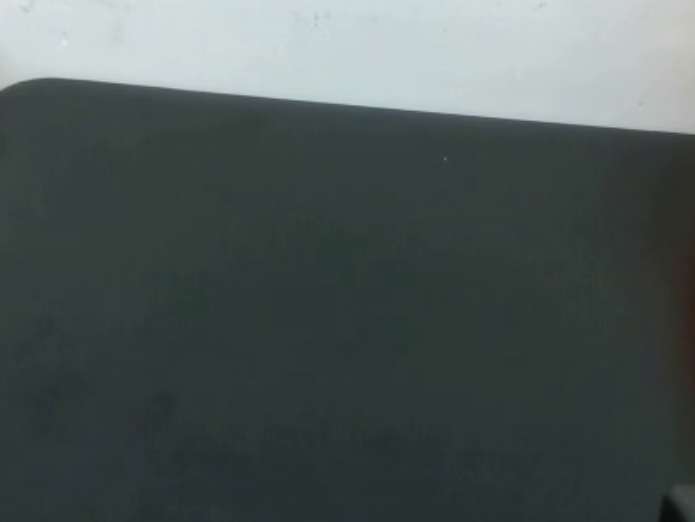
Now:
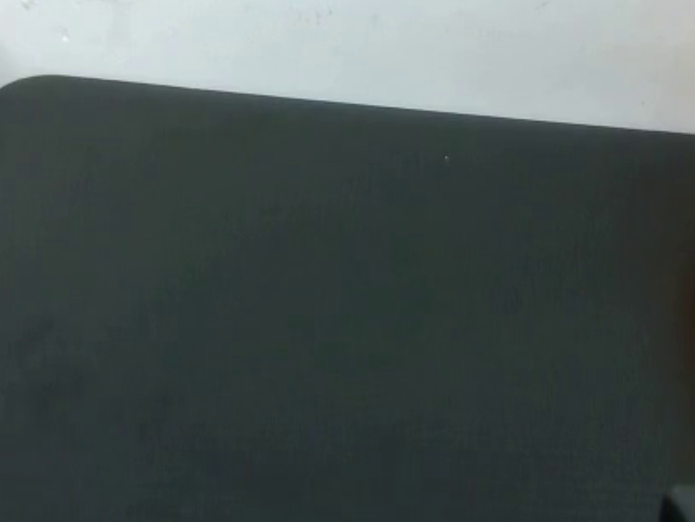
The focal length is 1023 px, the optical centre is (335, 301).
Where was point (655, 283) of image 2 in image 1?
[653, 282]
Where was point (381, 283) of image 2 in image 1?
[380, 283]
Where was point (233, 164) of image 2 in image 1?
[232, 165]
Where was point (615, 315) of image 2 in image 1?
[614, 315]
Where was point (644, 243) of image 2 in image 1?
[643, 244]
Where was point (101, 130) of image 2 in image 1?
[100, 132]
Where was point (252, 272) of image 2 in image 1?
[251, 274]
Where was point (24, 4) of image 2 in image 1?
[23, 7]
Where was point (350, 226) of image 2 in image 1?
[349, 228]
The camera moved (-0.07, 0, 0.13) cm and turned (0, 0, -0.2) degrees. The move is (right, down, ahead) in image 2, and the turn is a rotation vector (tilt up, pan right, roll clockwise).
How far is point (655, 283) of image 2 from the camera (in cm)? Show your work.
In image 1: (653, 282)
Lens distortion: small
Without the rotation = (653, 282) rotated by (0, 0, 0.2) degrees = (653, 283)
Disparity in x = 653 - 655 = -2 px, too small to triangulate
Estimated depth ≈ 45.8 cm
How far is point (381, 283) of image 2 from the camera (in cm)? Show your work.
In image 1: (380, 283)
Lens distortion: small
Without the rotation = (380, 283) rotated by (0, 0, 0.2) degrees = (380, 283)
Disparity in x = 380 - 381 = -1 px, too small to triangulate
Estimated depth ≈ 44.2 cm
